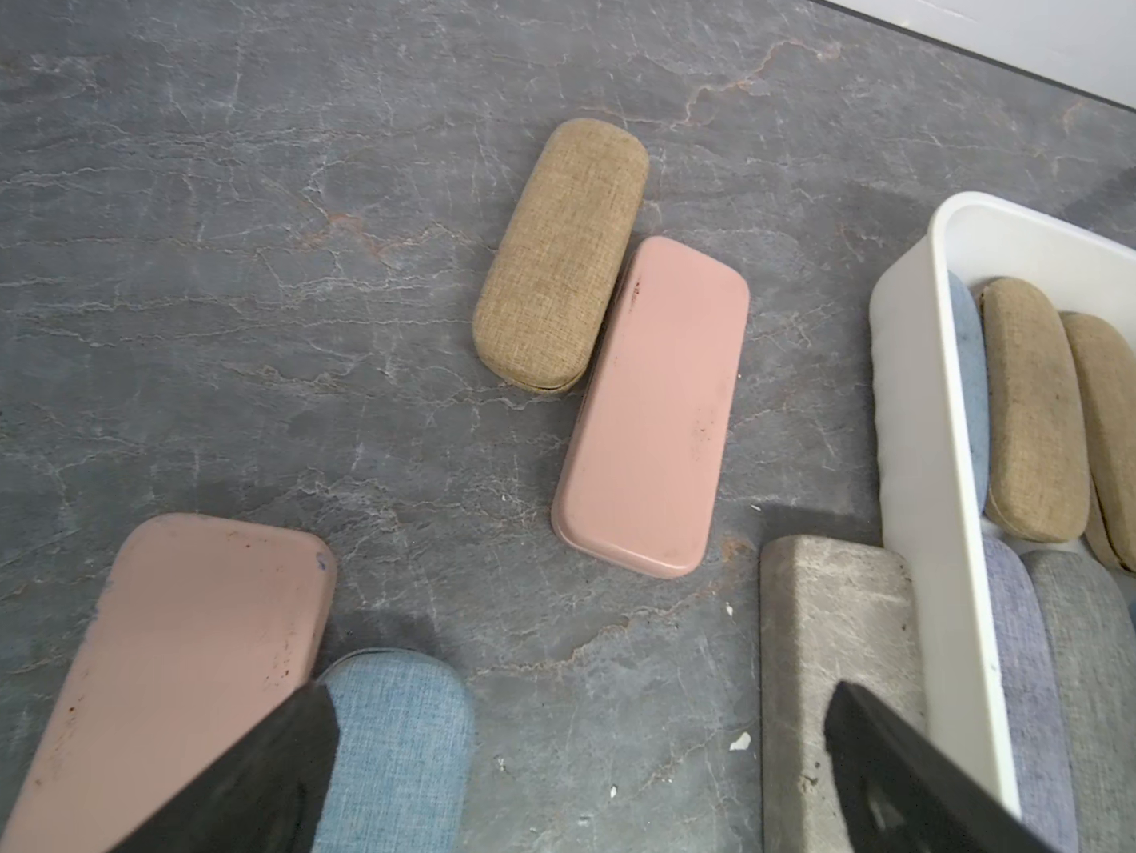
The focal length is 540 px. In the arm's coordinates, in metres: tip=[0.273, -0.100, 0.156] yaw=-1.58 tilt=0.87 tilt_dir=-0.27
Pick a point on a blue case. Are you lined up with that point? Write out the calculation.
Blue case: pixel (396, 751)
Where the gripper would land if it went straight down: (481, 652)
Error right in the image: about -0.032 m
Error up in the image: about -0.026 m
Image right, in the arm's axes = (cos(yaw), sin(yaw)) = (cos(-1.58), sin(-1.58)) = (-0.009, -1.000)
Image up, in the arm's axes = (-sin(yaw), cos(yaw)) = (1.000, -0.009)
Move = error right * image right + error up * image up = -0.032 * (-0.009, -1.000) + (-0.026) * (1.000, -0.009) = (-0.026, 0.032) m
Goal = tip + move = (0.273, -0.100) + (-0.026, 0.032) = (0.247, -0.068) m
Distance to move = sqrt((-0.026)^2 + 0.032^2) = 0.041 m
Lined up (within 0.02 m)? 0.041 >= 0.02, so no
